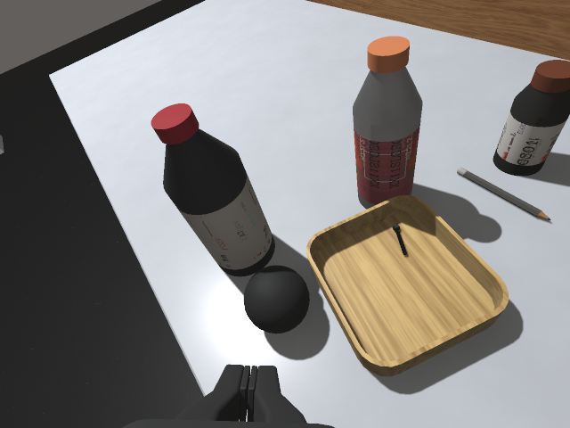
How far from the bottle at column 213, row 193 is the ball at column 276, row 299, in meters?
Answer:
Roughly 0.095 m in a straight line.
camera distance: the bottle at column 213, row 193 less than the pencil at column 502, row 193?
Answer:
yes
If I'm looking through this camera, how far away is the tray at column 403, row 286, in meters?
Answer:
That's 0.289 m.
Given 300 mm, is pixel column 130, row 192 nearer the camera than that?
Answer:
no
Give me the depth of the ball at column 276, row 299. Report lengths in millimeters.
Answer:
The camera is 253 mm from the ball at column 276, row 299.
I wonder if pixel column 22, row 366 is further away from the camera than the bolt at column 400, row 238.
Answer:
yes
